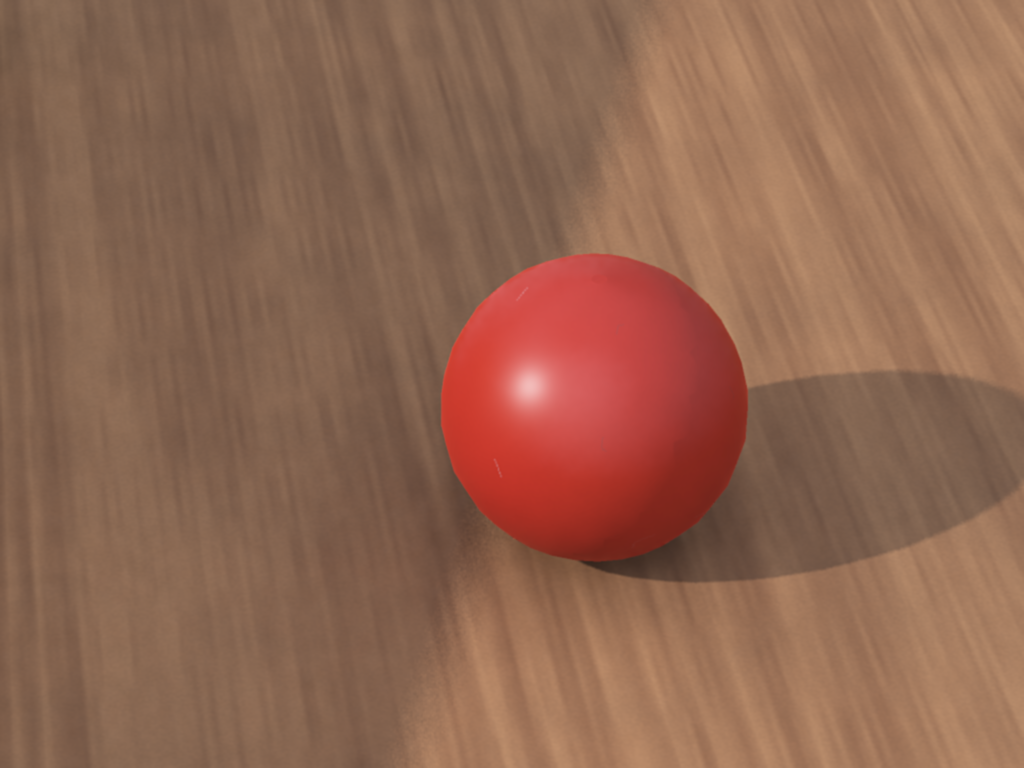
* **estimated 3D distance, the ball at column 594, row 407 to the point at column 997, row 208:** 17.3 cm
* **viewer distance to the point at column 717, row 491:** 60.9 cm
* **the point at column 684, row 287 depth estimate:** 61.1 cm
* **Distance (the point at column 717, row 491, the point at column 501, row 517):** 4.0 cm
* **range to the ball at column 594, row 407:** 59.0 cm
* **direct distance the point at column 611, row 314–the point at column 123, row 319:** 13.6 cm
* **the point at column 997, row 208 depth estimate:** 73.0 cm
